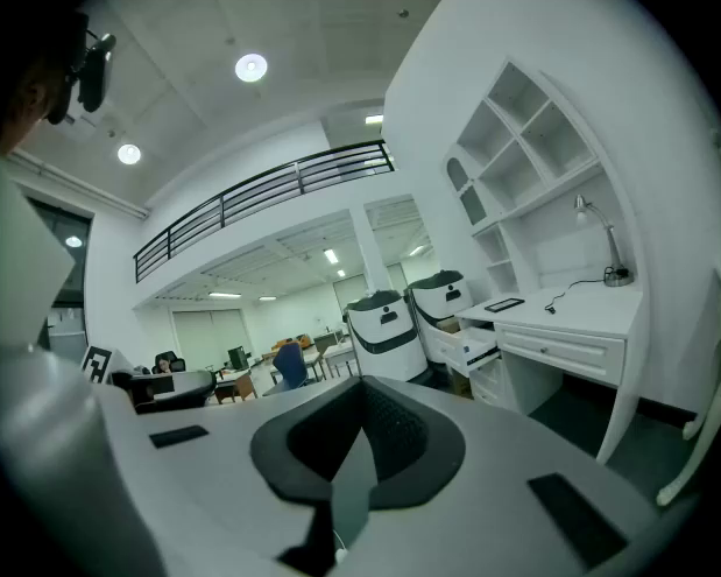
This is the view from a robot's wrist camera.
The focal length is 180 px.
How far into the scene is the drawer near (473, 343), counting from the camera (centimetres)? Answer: 99
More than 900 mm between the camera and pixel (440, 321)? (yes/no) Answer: Yes.
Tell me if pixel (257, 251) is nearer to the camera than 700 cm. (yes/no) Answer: Yes.
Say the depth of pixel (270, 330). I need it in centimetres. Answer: 590
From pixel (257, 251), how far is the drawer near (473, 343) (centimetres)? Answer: 355
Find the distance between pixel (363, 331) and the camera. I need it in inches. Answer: 58
